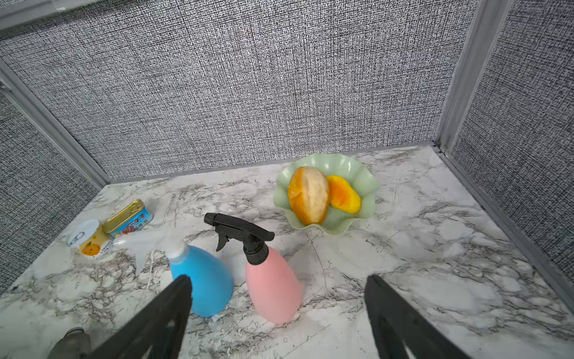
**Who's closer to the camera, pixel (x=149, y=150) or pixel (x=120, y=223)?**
Pixel (x=120, y=223).

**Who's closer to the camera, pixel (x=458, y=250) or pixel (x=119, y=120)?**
Pixel (x=458, y=250).

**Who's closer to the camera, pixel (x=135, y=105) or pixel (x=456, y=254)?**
Pixel (x=456, y=254).

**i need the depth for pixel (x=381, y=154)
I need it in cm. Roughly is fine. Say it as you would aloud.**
Sixty centimetres.

